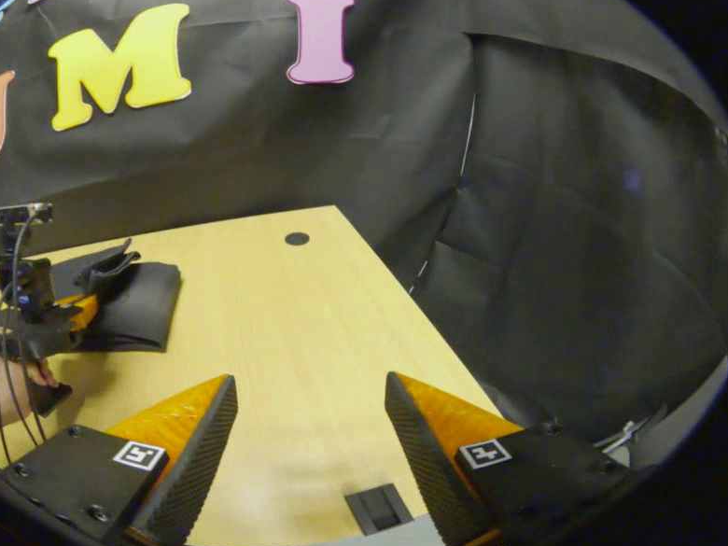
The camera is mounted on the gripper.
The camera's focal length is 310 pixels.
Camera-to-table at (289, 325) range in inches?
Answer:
About 17.7 inches
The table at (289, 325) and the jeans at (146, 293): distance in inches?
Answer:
About 10.3 inches
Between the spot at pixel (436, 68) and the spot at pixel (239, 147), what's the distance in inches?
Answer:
About 23.5 inches
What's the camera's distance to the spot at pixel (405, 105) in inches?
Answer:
About 26.9 inches
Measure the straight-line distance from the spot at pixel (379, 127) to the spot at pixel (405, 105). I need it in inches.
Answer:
About 4.3 inches
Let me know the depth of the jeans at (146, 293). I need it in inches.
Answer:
About 16.2 inches
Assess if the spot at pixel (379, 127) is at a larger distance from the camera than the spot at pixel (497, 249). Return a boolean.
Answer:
False
